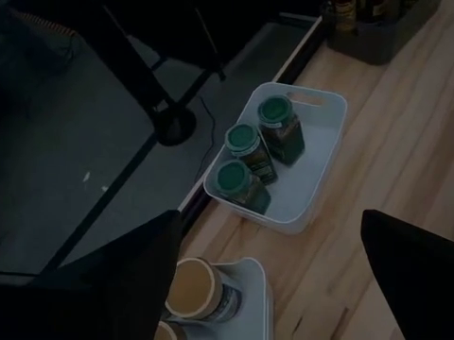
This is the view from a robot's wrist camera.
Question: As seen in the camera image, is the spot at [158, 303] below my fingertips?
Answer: Yes.

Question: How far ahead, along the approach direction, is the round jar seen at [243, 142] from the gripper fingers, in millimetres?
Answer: 272 mm from the fingertips.

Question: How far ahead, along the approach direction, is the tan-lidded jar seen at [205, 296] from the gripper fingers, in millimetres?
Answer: 141 mm from the fingertips.

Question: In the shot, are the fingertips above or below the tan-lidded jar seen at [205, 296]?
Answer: In the shot, the fingertips are above the tan-lidded jar seen at [205, 296].

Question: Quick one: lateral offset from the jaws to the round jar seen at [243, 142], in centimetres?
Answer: 1.6 cm to the left, roughly.

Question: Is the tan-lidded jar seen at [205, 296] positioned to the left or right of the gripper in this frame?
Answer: Should be left.

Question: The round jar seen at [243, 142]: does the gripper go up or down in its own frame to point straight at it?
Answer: You'd move down.

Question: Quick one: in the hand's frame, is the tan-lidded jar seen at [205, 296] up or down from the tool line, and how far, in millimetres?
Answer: Go 159 mm down.

